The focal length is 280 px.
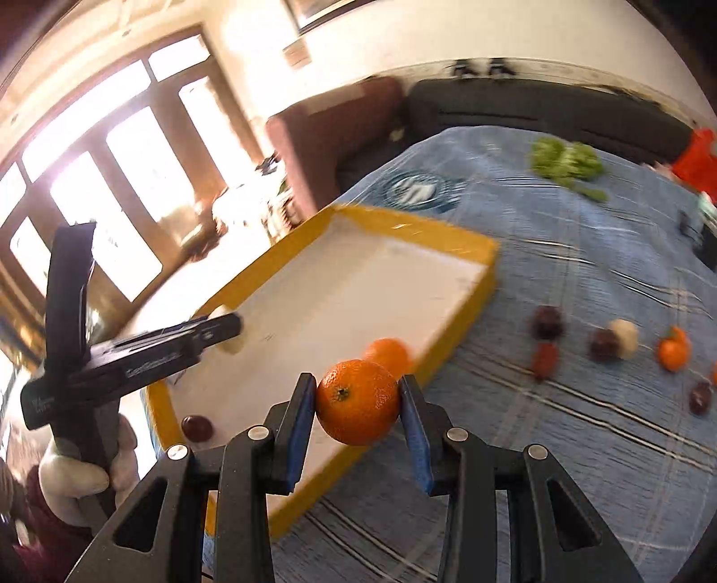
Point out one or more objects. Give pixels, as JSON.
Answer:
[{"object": "white glove", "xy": [74, 482]}]

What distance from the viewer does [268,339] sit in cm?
26.5

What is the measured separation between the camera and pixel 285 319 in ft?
0.907

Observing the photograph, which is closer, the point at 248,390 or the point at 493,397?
the point at 493,397

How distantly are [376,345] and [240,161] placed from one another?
331.2cm

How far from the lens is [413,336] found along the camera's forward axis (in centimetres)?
22.1

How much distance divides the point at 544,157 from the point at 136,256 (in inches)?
125.65

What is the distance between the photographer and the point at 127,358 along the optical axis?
99 mm

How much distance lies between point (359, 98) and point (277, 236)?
106.3cm

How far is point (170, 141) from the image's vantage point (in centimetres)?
197.4

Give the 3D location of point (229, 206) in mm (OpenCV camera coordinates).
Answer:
(-1055, -871, 2039)

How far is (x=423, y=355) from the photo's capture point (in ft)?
0.540

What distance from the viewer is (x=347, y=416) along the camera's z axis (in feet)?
0.323

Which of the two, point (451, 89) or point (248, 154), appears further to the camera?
point (248, 154)

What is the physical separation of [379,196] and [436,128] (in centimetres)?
123.9

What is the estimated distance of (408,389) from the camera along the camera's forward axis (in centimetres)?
10.3

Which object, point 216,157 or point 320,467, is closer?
point 320,467

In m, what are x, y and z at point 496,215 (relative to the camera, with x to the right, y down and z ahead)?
(0.172, -0.115, 0.288)
